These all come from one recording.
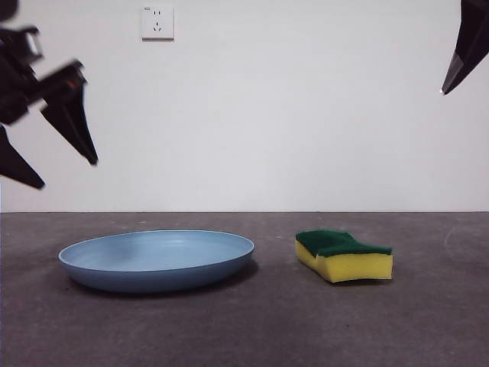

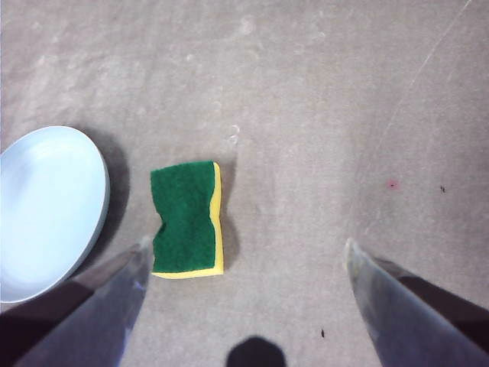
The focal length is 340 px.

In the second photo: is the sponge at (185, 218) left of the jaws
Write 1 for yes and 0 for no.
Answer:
1
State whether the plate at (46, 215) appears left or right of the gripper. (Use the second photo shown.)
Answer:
Left.
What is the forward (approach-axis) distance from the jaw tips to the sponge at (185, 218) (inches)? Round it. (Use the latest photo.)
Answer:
6 inches.
